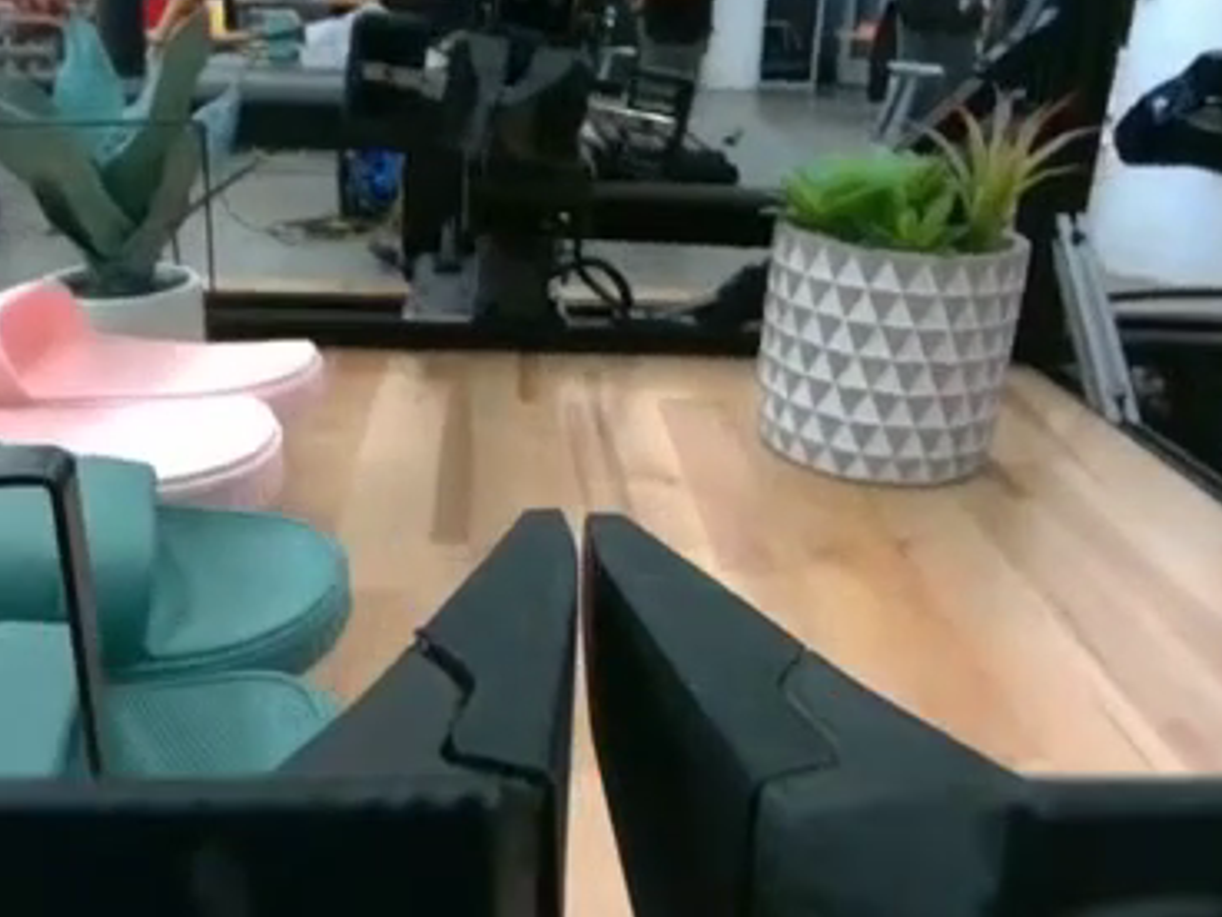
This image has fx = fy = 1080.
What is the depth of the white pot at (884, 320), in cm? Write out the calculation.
Physical size: about 15.9 cm
Edge pixels: (761, 349), (1006, 363)
Size in pixels = sqrt((1006 - 761)^2 + (363 - 349)^2) = 245 px
Distance = focal length * physical size / size in pixels = 1080 * 15.9 / 245 = 70.1 cm
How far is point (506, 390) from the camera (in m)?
0.835
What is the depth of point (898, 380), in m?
0.700
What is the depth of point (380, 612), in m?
0.547
